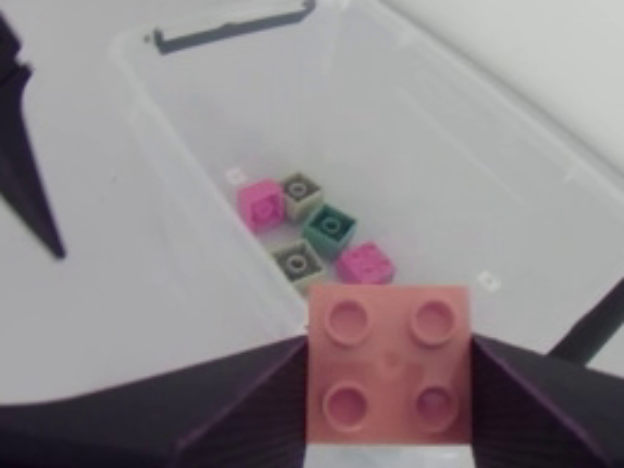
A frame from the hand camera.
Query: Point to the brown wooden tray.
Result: not in view
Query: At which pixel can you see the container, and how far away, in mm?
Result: (444, 112), 330 millimeters
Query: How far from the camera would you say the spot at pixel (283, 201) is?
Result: 432 millimeters
